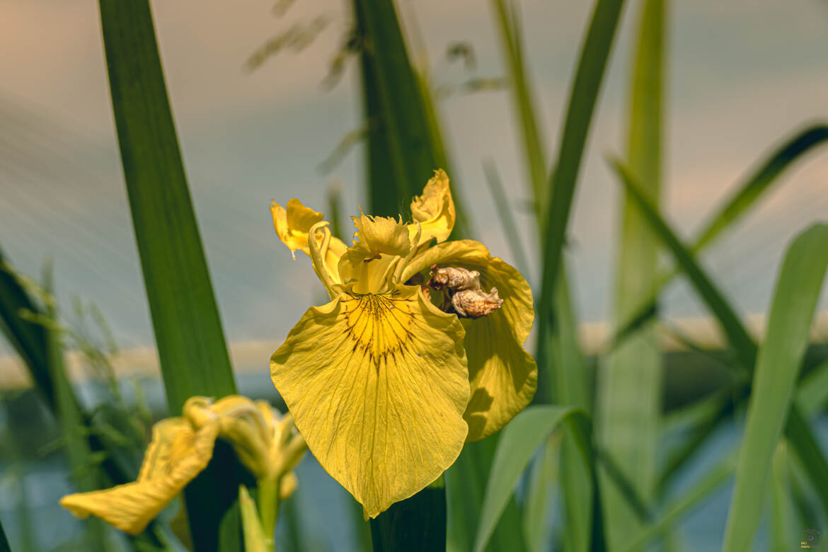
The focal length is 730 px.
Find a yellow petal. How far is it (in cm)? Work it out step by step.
Pixel: (376, 391)
Opposite edges: (349, 292), (405, 497)
Span in the image = √((405 - 349)² + (497 - 292)²) = 213 px
Real span ≈ 4.7 cm
Depth = focal length · real span / span in the image = 730 · 4.7 / 213 = 16.1 cm
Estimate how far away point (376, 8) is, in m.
0.237
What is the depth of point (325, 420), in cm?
16.0
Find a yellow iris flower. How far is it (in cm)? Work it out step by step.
Pixel: (403, 347)
Opposite edges: (383, 511), (439, 170)
Span in the image = √((439 - 383)² + (511 - 170)²) = 346 px
Real span ≈ 8.0 cm
Depth = focal length · real span / span in the image = 730 · 8.0 / 346 = 16.9 cm
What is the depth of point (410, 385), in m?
0.164
